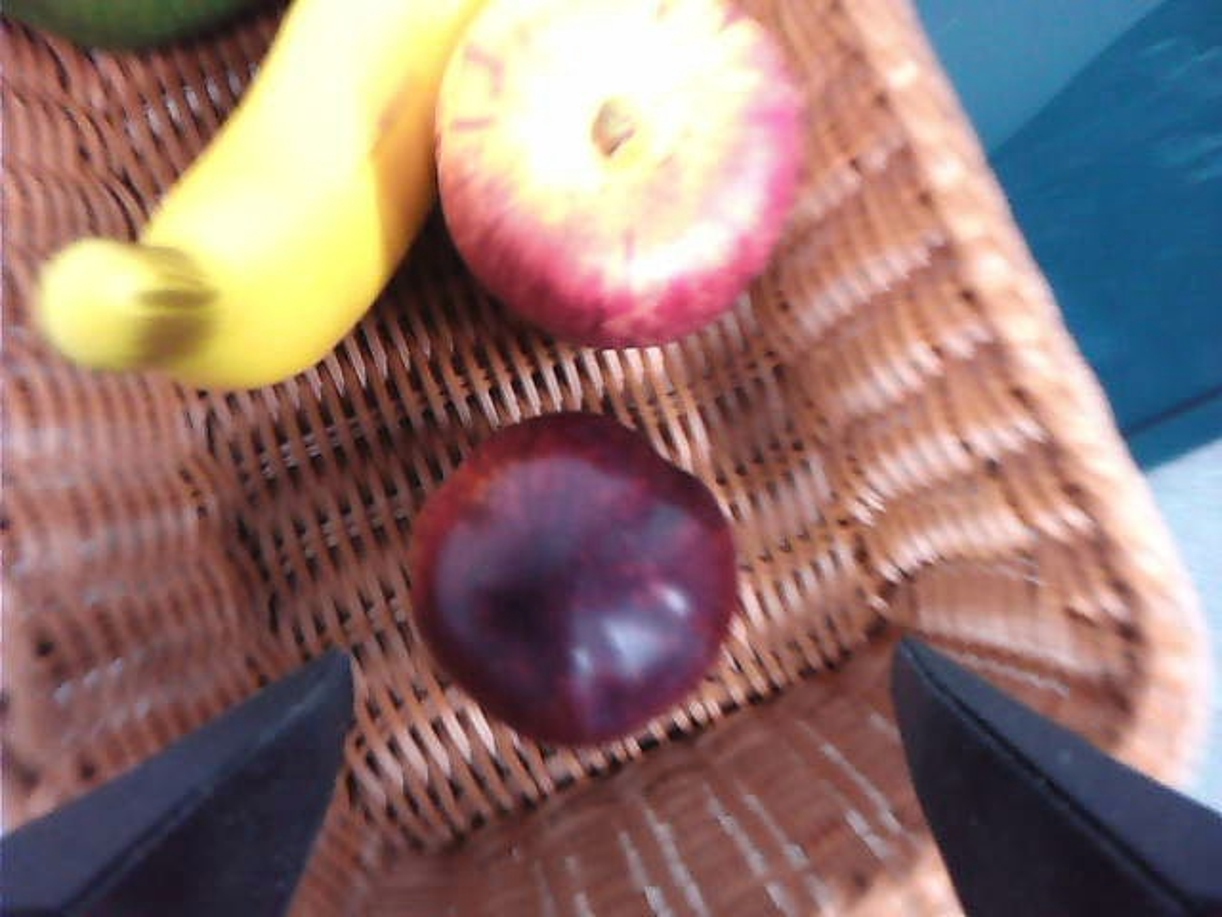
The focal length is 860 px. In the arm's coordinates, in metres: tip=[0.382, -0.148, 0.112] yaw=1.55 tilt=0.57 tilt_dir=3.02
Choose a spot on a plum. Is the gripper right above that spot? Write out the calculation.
Plum: at (571, 575)
Spot straight below the gripper: (626, 665)
Offset right in the image ≈ -0.008 m
Offset up in the image ≈ 0.014 m
Image right, in the arm's axes = (cos(yaw), sin(yaw)) = (cos(1.55), sin(1.55)) = (0.021, 1.000)
Image up, in the arm's axes = (-sin(yaw), cos(yaw)) = (-1.000, 0.021)
Move = offset right · image right + offset up · image up = -0.008 · (0.021, 1.000) + 0.014 · (-1.000, 0.021) = (-0.014, -0.008) m
Target = tip + move = (0.382, -0.148) + (-0.014, -0.008) = (0.368, -0.156) m
Length of the move = √((-0.014)² + (-0.008)²) = 0.016 m
Lined up (within 0.02 m)? 0.016 < 0.02, so yes
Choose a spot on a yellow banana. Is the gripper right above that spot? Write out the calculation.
Yellow banana: at (268, 213)
Spot straight below the gripper: (626, 665)
Offset right in the image ≈ -0.060 m
Offset up in the image ≈ 0.073 m
Image right, in the arm's axes = (cos(yaw), sin(yaw)) = (cos(1.55), sin(1.55)) = (0.021, 1.000)
Image up, in the arm's axes = (-sin(yaw), cos(yaw)) = (-1.000, 0.021)
Move = offset right · image right + offset up · image up = -0.060 · (0.021, 1.000) + 0.073 · (-1.000, 0.021) = (-0.074, -0.058) m
Target = tip + move = (0.382, -0.148) + (-0.074, -0.058) = (0.308, -0.206) m
Length of the move = √((-0.074)² + (-0.058)²) = 0.094 m
Lined up (within 0.02 m)? 0.094 ≥ 0.02, so no
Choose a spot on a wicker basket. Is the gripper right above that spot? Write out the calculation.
Wicker basket: at (993, 438)
Spot straight below the gripper: (626, 665)
Offset right in the image ≈ 0.073 m
Offset up in the image ≈ 0.042 m
Image right, in the arm's axes = (cos(yaw), sin(yaw)) = (cos(1.55), sin(1.55)) = (0.021, 1.000)
Image up, in the arm's axes = (-sin(yaw), cos(yaw)) = (-1.000, 0.021)
Move = offset right · image right + offset up · image up = 0.073 · (0.021, 1.000) + 0.042 · (-1.000, 0.021) = (-0.040, 0.074) m
Target = tip + move = (0.382, -0.148) + (-0.040, 0.074) = (0.342, -0.074) m
Length of the move = √((-0.040)² + 0.074²) = 0.084 m
Lined up (within 0.02 m)? 0.084 ≥ 0.02, so no
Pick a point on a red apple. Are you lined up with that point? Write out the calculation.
Red apple: at (615, 161)
Spot straight below the gripper: (626, 665)
Offset right in the image ≈ -0.002 m
Offset up in the image ≈ 0.084 m
Image right, in the arm's axes = (cos(yaw), sin(yaw)) = (cos(1.55), sin(1.55)) = (0.021, 1.000)
Image up, in the arm's axes = (-sin(yaw), cos(yaw)) = (-1.000, 0.021)
Move = offset right · image right + offset up · image up = -0.002 · (0.021, 1.000) + 0.084 · (-1.000, 0.021) = (-0.084, 0.000) m
Target = tip + move = (0.382, -0.148) + (-0.084, 0.000) = (0.298, -0.148) m
Length of the move = √((-0.084)² + 0.000²) = 0.084 m
Lined up (within 0.02 m)? 0.084 ≥ 0.02, so no
